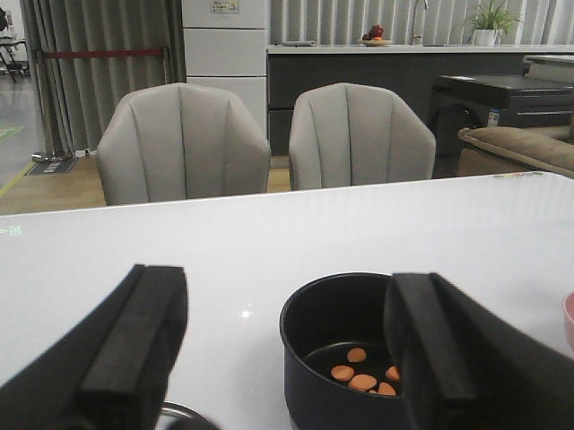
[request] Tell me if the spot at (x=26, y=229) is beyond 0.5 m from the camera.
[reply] yes
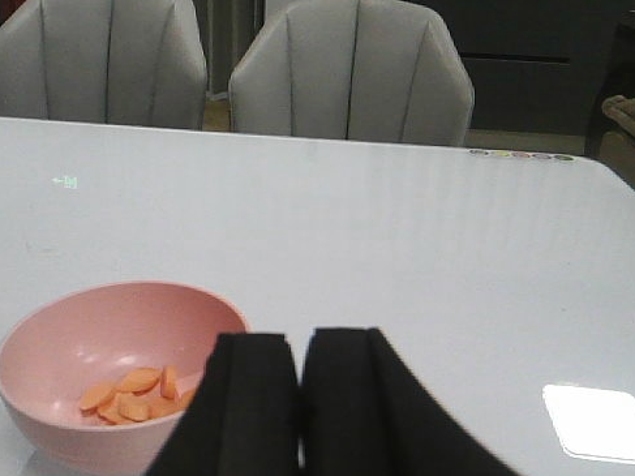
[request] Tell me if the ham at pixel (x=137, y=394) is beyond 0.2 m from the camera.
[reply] yes
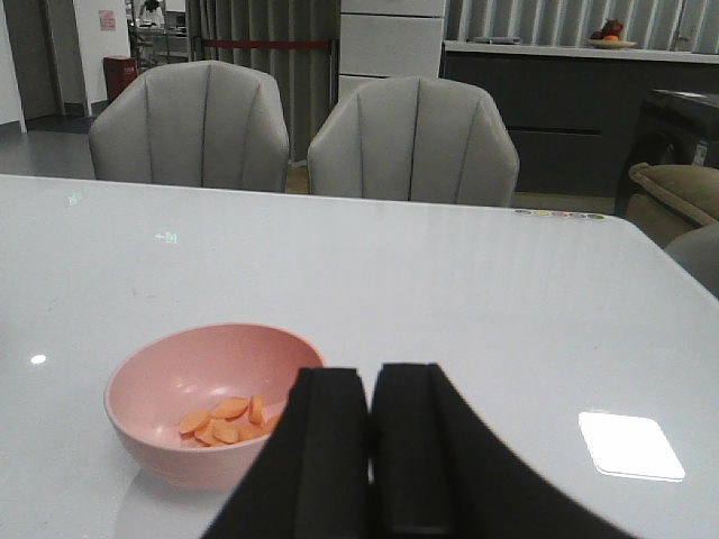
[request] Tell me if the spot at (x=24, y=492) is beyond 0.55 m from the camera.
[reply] no
